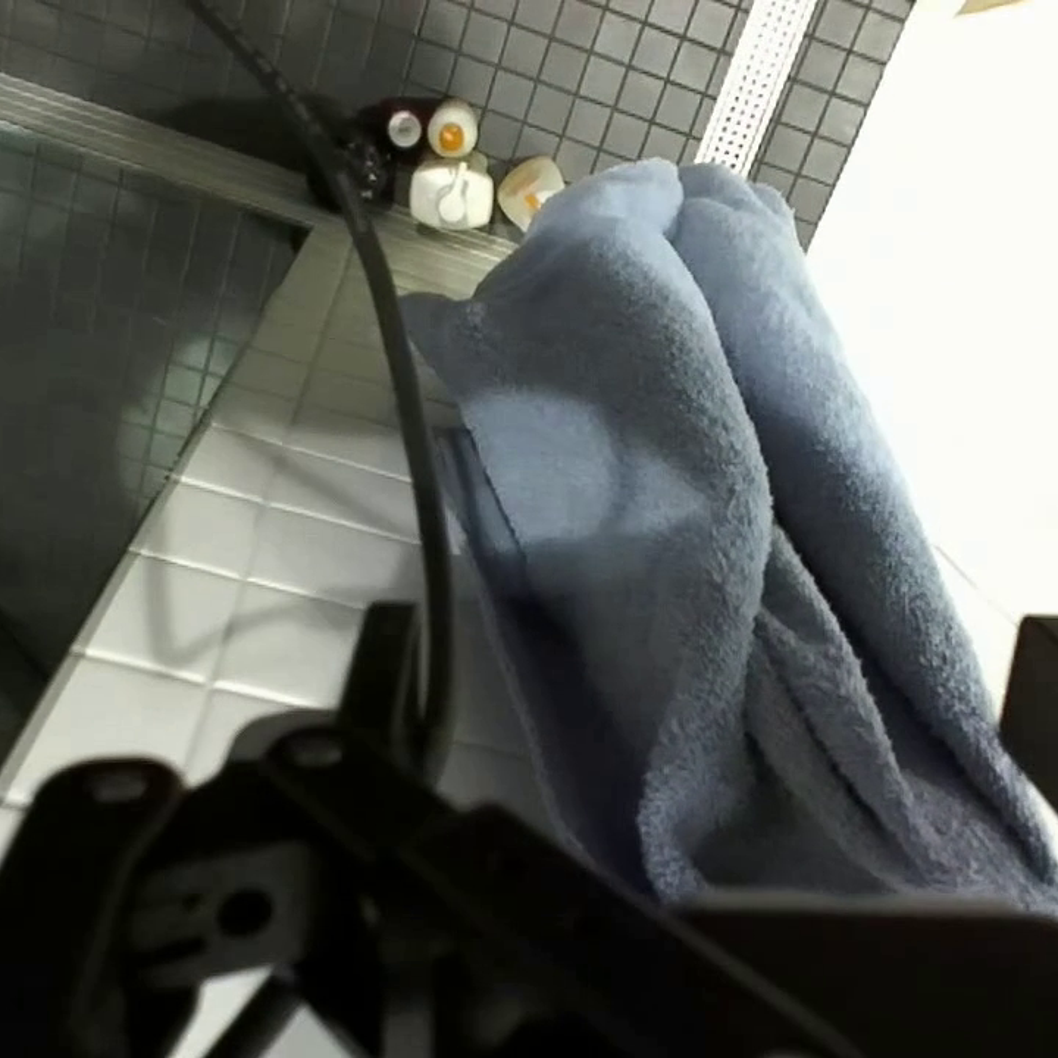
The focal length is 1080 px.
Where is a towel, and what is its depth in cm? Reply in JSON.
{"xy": [769, 751], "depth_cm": 28.6}
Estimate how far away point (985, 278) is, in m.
1.445
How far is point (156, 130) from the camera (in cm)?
125.3
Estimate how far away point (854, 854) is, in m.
0.260
